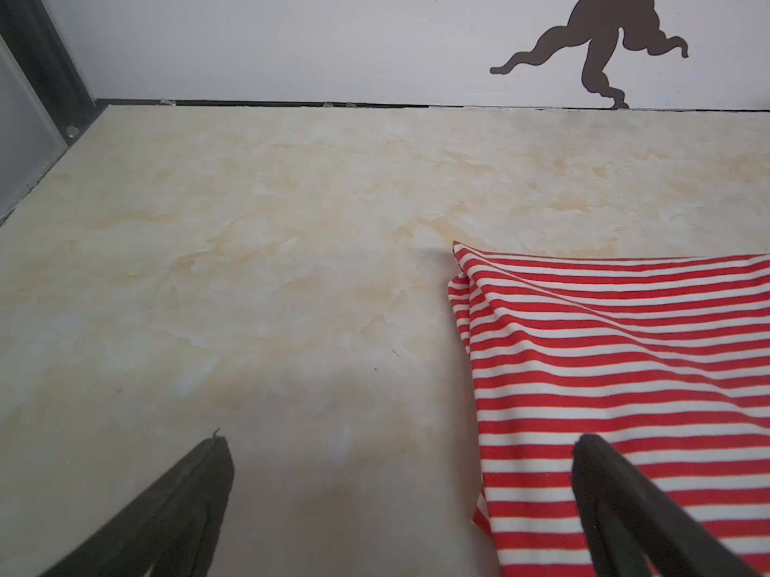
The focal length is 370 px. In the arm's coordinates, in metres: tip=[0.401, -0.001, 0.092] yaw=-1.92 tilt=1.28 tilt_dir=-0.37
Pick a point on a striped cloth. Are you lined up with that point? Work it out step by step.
Striped cloth: at (692, 358)
Going straight down, the gripper lands at: (382, 543)
Offset right in the image: about 0.171 m
Offset up in the image: about 0.076 m
Image right, in the arm's axes = (cos(yaw), sin(yaw)) = (cos(-1.92), sin(-1.92)) = (-0.342, -0.940)
Image up, in the arm's axes = (-sin(yaw), cos(yaw)) = (0.940, -0.342)
Move = offset right * image right + offset up * image up = 0.171 * (-0.342, -0.940) + 0.076 * (0.940, -0.342) = (0.013, -0.187) m
New position = tip + move = (0.401, -0.001) + (0.013, -0.187) = (0.414, -0.188) m
Distance to move = sqrt(0.013^2 + (-0.187)^2) = 0.187 m
Lined up (within 0.02 m)? 0.187 >= 0.02, so no
